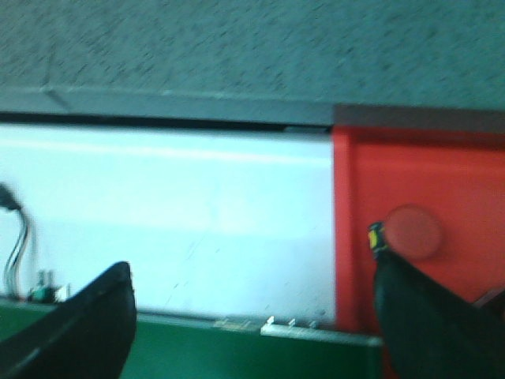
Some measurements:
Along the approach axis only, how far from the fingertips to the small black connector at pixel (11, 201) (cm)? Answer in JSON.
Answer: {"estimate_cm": 24.2}
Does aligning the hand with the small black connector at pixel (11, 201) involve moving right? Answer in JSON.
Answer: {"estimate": false}
